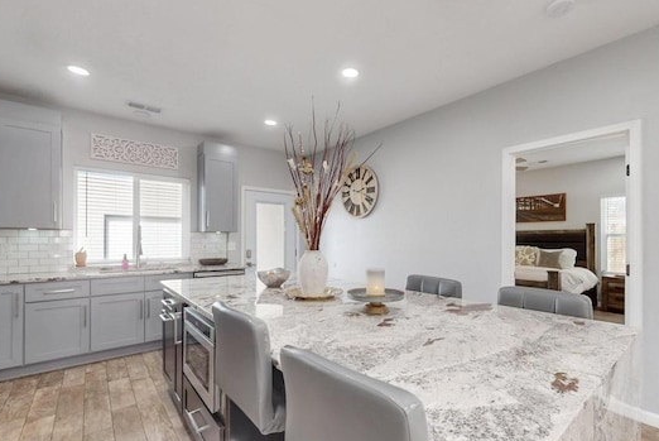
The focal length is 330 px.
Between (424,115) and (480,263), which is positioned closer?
(480,263)

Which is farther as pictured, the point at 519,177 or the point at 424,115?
the point at 519,177

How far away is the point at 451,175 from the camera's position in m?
3.38

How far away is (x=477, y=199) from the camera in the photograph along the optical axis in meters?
3.11

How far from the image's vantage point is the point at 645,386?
207cm

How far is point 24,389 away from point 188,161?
2.85 m

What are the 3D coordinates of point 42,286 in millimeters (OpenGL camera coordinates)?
(-2602, -608, -3121)

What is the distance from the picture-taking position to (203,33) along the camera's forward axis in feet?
7.79

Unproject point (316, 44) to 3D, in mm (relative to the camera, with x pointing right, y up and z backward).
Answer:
(-86, 1257, -2473)

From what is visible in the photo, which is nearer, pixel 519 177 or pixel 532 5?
pixel 532 5

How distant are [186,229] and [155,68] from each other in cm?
219

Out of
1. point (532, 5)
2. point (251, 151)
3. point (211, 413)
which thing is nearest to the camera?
point (211, 413)

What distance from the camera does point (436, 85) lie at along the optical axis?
119 inches

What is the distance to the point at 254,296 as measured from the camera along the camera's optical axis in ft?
6.71

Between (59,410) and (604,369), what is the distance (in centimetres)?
329

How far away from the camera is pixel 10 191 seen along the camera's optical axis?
3.19 m

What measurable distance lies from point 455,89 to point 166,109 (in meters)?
2.97

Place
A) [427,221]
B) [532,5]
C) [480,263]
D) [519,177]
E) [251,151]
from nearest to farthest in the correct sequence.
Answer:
[532,5] → [480,263] → [427,221] → [251,151] → [519,177]

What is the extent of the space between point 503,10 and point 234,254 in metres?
4.10

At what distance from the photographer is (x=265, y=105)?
357 cm

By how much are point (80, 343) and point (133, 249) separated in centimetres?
120

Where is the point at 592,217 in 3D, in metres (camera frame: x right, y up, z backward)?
(4.57, 0.04, -5.54)

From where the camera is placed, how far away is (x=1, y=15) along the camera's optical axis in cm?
223
